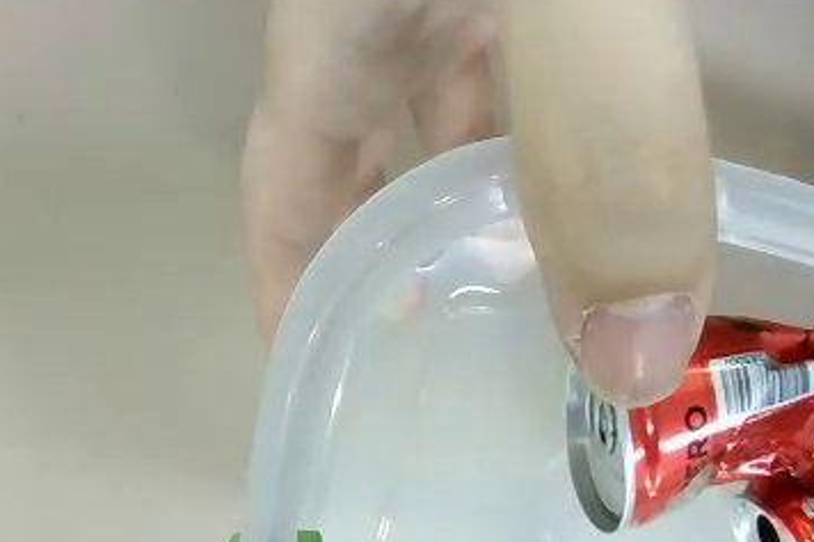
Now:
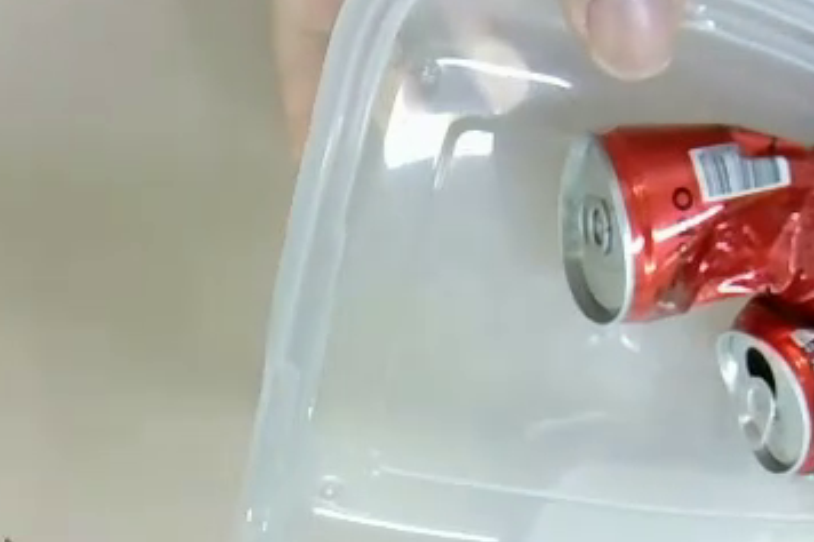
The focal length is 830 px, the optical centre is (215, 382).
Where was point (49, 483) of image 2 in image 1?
[76, 482]
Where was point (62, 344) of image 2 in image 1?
[92, 339]
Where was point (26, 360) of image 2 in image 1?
[53, 355]
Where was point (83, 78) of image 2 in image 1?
[115, 64]
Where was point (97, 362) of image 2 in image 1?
[127, 359]
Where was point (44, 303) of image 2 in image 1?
[73, 297]
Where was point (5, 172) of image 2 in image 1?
[33, 161]
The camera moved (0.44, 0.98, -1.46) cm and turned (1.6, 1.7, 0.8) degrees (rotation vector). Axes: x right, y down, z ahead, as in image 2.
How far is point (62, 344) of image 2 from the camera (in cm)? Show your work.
Same point in image 1: (92, 339)
Lens distortion: small
With the camera's turn undone = (92, 339) rotated by (-1.6, -1.7, -0.8) degrees = (66, 364)
Disparity in y = 364 - 344 = 20 px
Pixels from centre = 364 - 382 = -18 px
Depth = (focal length · move down - pixels from centre · move ahead) / disparity = (830 · 0.98 - (-18) · (-1.46)) / 20 = (813.4 - 26.28) / 20 = 787.12 / 20 = 39.4 cm
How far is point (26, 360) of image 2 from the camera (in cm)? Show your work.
Same point in image 1: (53, 355)
Lens distortion: small
With the camera's turn undone = (53, 355) rotated by (-1.6, -1.7, -0.8) degrees = (27, 381)
Disparity in y = 381 - 360 = 21 px
Pixels from centre = 381 - 382 = -1 px
Depth = (focal length · move down - pixels from centre · move ahead) / disparity = (830 · 0.98 - (-1) · (-1.46)) / 21 = (813.4 - 1.46) / 21 = 811.94 / 21 = 38.7 cm
